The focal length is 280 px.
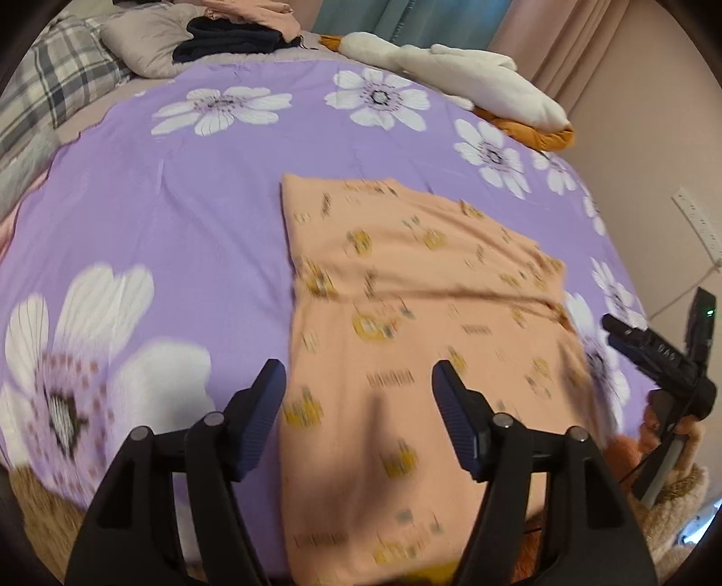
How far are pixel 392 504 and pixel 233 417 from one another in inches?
4.71

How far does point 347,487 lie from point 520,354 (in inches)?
7.73

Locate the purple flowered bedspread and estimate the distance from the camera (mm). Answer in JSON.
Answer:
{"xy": [158, 234], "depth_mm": 181}

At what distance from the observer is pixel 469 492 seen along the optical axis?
145mm

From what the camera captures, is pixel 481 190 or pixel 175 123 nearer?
pixel 175 123

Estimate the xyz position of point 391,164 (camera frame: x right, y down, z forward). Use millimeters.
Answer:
(42, -186, 366)

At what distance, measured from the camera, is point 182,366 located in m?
0.138

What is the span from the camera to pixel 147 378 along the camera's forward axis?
12.5cm

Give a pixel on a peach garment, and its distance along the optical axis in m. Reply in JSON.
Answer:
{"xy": [406, 325], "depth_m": 0.208}

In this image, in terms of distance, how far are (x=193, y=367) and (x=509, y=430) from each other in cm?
16.3

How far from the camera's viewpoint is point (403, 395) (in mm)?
174

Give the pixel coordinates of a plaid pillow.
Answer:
(45,90)

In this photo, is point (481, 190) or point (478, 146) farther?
point (478, 146)

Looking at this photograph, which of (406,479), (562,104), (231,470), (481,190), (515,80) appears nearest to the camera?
(231,470)

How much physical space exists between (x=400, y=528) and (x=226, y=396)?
132 millimetres

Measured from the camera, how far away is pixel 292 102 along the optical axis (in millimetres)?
414

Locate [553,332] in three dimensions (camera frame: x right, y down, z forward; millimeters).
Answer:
(230, 45, 272)

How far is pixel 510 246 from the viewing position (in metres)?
0.316

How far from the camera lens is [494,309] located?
0.838 ft

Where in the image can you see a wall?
(654, 135)

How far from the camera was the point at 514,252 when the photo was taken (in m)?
0.313
